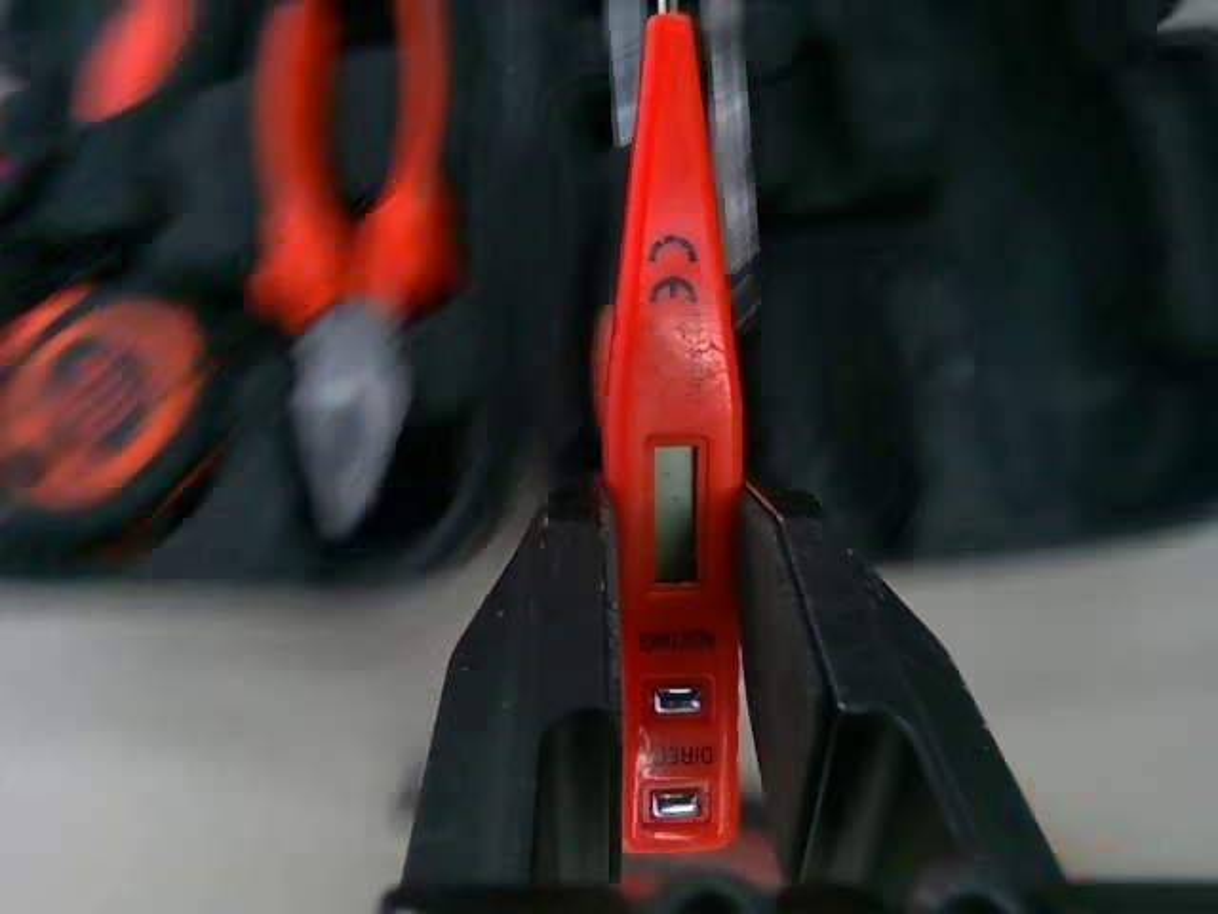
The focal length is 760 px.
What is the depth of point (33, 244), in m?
0.187
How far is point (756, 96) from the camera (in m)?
0.168
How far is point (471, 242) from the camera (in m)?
0.166
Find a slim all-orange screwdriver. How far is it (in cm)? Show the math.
Location: (667, 437)
Edge pixels: (602, 431), (743, 427)
Span in pixels = sqrt((743 - 602)^2 + (431 - 427)^2) = 141 px
Actual span ≈ 1.7 cm
Distance from the camera = focal length * actual span / span in pixels = 760 * 1.7 / 141 = 9.2 cm
